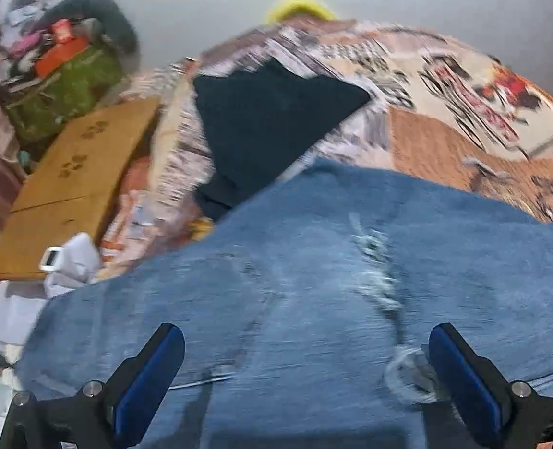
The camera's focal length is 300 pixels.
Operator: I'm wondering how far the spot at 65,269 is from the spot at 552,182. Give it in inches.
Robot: 28.7 in.
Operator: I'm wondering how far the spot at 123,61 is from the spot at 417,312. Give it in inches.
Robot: 72.0 in.
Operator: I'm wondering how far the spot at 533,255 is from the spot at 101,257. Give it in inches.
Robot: 22.1 in.
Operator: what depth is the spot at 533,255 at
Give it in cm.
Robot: 18.2 cm.
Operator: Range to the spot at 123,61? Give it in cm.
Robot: 133.7 cm.
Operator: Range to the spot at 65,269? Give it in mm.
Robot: 335 mm.
